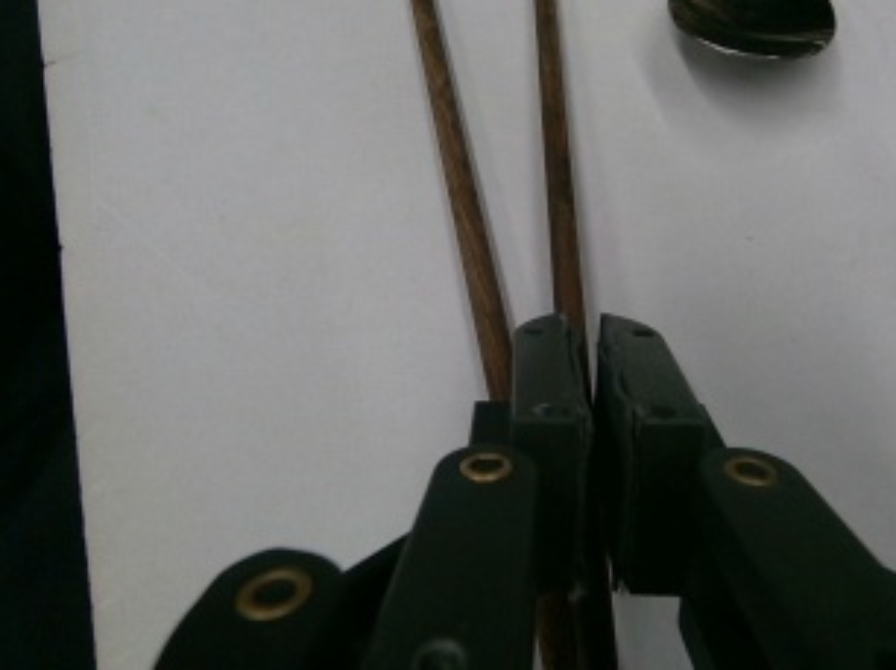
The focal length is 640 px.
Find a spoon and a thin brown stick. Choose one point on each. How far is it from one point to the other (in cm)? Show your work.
Spoon: at (753, 10), depth ≈ 13.2 cm
Thin brown stick: at (490, 320), depth ≈ 12.1 cm
Offset in the image plane ≈ 8.4 cm
Depth offset = 13.2 - 12.1 = 1.1 cm
Distance = sqrt(offset in the image plane^2 + depth offset^2) = sqrt(8.4^2 + 1.1^2) = 8.5 cm
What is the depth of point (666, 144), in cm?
13.6
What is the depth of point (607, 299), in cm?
12.3
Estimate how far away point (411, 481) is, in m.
0.111
